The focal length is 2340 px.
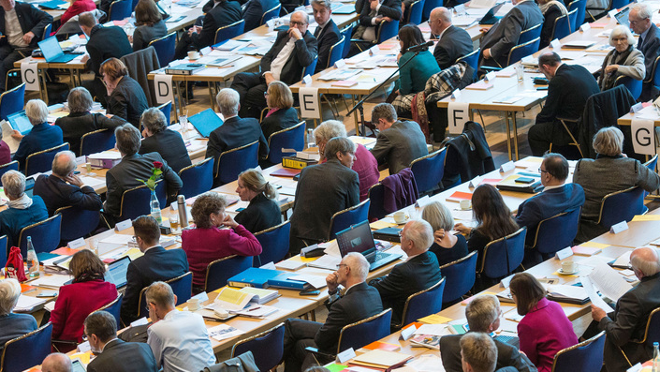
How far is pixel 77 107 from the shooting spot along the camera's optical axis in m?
22.0

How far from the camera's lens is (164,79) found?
25.1m

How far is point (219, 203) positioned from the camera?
624 inches

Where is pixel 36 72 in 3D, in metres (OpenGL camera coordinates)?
(-3.43, 1.32, -27.31)

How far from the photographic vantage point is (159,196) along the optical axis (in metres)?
19.2

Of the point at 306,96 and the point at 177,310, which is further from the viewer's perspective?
the point at 306,96

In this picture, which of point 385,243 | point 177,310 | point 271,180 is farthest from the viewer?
point 271,180

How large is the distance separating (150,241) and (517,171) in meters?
4.24

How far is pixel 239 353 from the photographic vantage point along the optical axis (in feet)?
42.8

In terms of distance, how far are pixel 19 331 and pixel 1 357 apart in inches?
7.4

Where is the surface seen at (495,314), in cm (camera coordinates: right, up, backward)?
(86, -66, -1212)

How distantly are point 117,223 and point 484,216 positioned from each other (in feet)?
12.4

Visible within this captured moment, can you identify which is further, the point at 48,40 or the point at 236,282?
the point at 48,40

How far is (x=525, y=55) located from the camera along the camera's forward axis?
2411 cm

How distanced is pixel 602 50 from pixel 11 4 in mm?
9093

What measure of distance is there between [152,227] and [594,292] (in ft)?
10.1

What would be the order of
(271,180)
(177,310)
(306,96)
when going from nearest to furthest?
(177,310) < (271,180) < (306,96)

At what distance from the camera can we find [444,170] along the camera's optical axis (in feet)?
64.5

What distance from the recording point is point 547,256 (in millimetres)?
16775

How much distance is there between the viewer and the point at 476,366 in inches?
440

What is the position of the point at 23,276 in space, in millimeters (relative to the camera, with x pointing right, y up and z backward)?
(-2105, -624, -16098)

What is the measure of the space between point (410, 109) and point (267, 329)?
27.6 feet

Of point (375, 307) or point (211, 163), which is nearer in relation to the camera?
point (375, 307)
